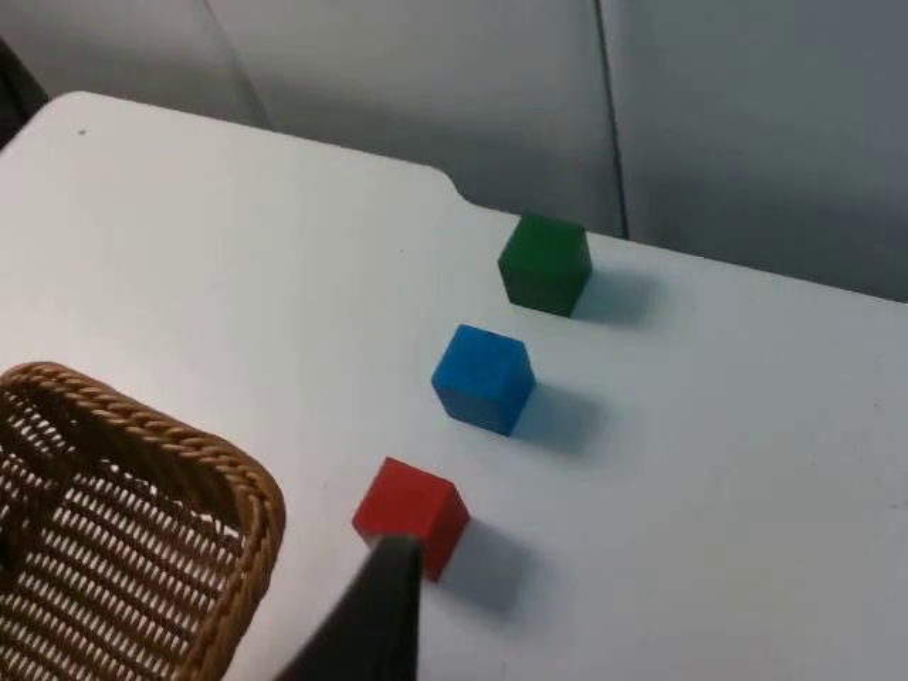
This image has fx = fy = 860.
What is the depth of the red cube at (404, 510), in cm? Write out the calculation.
True size ≈ 6.5 cm
Edges: (369, 491), (457, 540)
Size in the image = √((457 − 369)² + (540 − 491)²) = 101 px
Distance from the camera = focal length × true size / size in the image = 860 × 6.5 / 101 = 55.3 cm
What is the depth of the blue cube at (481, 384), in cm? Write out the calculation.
True size ≈ 6.5 cm
Edges: (469, 423), (498, 336)
Size in the image = √((498 − 469)² + (423 − 336)²) = 92 px
Distance from the camera = focal length × true size / size in the image = 860 × 6.5 / 92 = 60.8 cm
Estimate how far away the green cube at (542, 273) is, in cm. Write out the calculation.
True size ≈ 6.7 cm
Edges: (533, 308), (556, 221)
Size in the image = √((556 − 533)² + (308 − 221)²) = 90 px
Distance from the camera = focal length × true size / size in the image = 860 × 6.7 / 90 = 64.0 cm
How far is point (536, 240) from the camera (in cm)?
62.5
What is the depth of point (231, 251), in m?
0.767
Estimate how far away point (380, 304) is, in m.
0.692
